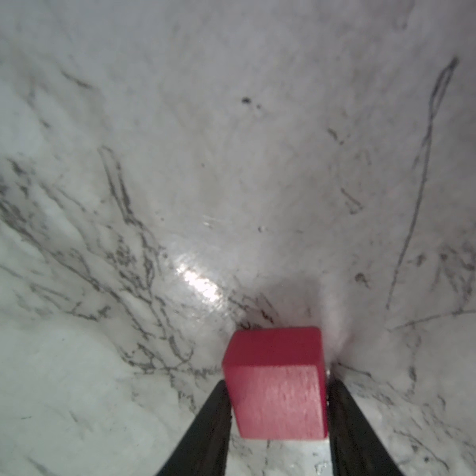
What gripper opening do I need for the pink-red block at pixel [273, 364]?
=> Looks like 1.2 inches.
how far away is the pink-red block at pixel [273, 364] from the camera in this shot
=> The depth is 3.1 inches.
